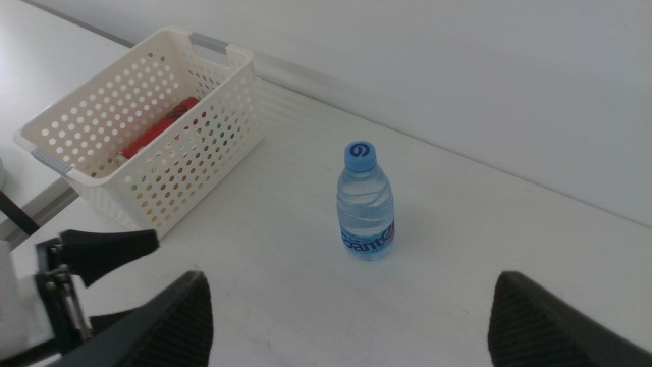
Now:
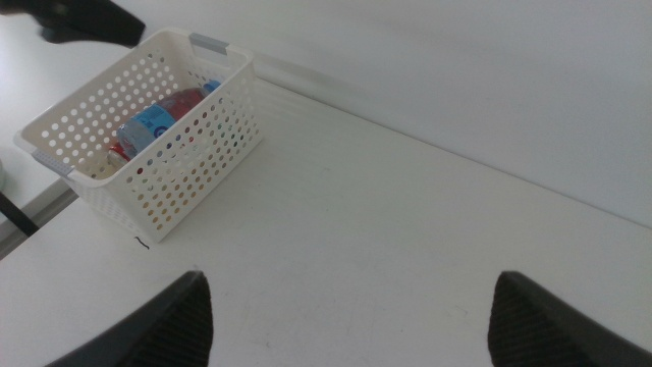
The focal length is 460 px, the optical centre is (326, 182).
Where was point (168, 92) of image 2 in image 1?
[169, 91]
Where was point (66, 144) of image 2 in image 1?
[66, 142]
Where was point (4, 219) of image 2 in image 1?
[5, 218]
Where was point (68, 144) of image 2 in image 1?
[68, 142]
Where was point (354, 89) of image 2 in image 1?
[354, 88]
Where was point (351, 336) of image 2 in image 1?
[351, 336]
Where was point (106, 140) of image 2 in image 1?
[106, 138]
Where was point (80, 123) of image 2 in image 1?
[81, 122]
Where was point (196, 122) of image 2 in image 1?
[195, 122]
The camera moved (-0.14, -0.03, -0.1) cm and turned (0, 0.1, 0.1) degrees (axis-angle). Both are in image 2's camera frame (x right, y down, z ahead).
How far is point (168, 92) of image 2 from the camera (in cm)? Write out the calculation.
Same point in image 1: (169, 91)
Lens distortion: small
Corrected for the turn = (169, 91) rotated by (0, -0.1, -0.1) degrees = (168, 91)
Disparity in y = 91 - 92 = -1 px, too small to triangulate
Depth ≈ 73.3 cm
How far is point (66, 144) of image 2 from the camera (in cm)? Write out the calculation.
Same point in image 1: (66, 142)
Lens distortion: small
Corrected for the turn = (66, 142) rotated by (0, -0.1, -0.1) degrees = (65, 142)
Disparity in y = 142 - 144 = -2 px, too small to triangulate
Depth ≈ 62.3 cm
